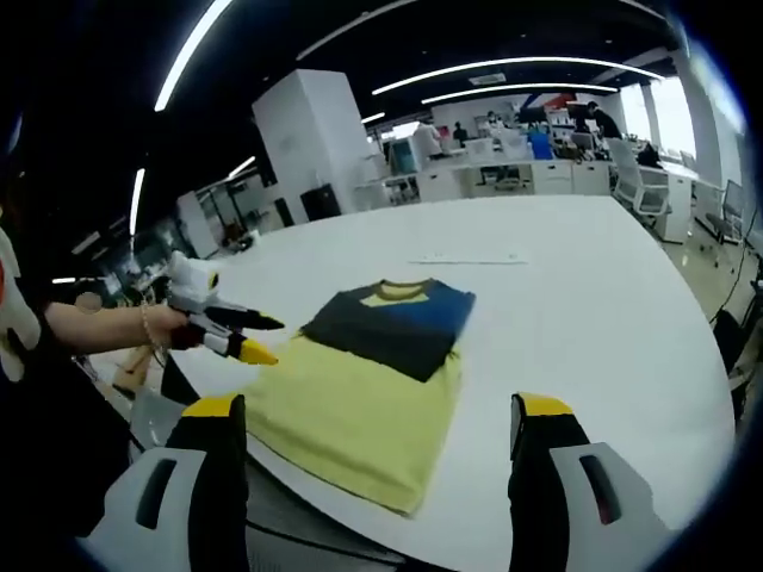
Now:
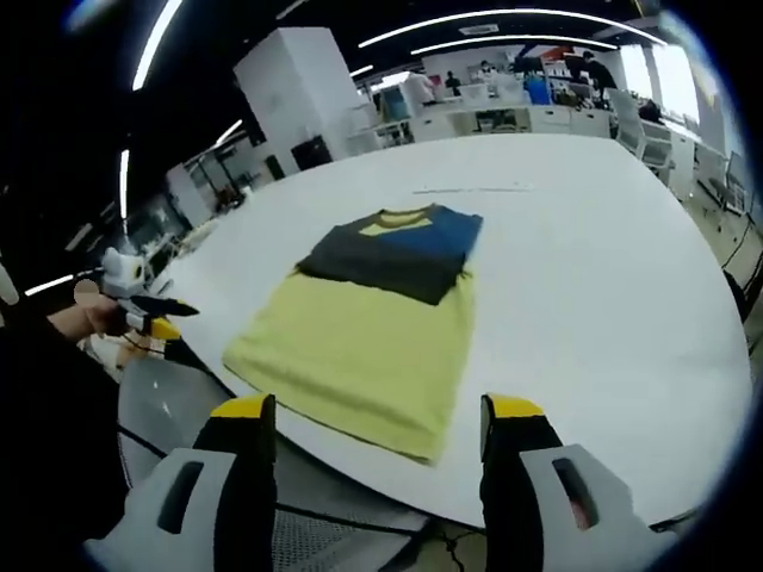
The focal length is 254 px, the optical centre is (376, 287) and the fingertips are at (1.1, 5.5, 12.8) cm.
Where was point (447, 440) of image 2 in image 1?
[425, 498]
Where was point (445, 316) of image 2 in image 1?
[432, 392]
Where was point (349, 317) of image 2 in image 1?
[347, 387]
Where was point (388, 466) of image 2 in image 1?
[371, 515]
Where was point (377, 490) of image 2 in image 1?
[360, 533]
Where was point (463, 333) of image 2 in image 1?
[447, 408]
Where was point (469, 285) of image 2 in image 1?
[456, 365]
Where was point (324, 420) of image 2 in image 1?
[317, 472]
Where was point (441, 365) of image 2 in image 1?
[425, 435]
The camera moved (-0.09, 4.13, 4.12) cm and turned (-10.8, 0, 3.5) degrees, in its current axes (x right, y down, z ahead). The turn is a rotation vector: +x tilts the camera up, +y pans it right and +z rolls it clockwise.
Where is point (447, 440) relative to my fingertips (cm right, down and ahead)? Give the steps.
Same point in image 1: (425, 498)
Lens distortion: too large to triangulate
Depth ≈ 18.9 cm
Right of the camera ≈ 6.3 cm
Down from the camera ≈ 13.6 cm
From the fingertips = (right, down, depth) - fingertips = (6.3, 13.6, 18.9) - (1.1, 5.5, 12.8) = (5.2, 8.1, 6.1) cm
Would the fingertips close on that exact spot? no
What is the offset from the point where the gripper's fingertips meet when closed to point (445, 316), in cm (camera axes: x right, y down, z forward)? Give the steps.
Same point in image 1: (432, 392)
Lens distortion: too large to triangulate
Depth ≈ 29.2 cm
Right of the camera ≈ 8.1 cm
Down from the camera ≈ 3.5 cm
From the fingertips = (right, down, depth) - fingertips = (8.1, 3.5, 29.2) - (1.1, 5.5, 12.8) = (7.0, -2.0, 16.4) cm
Would the fingertips close on that exact spot? no
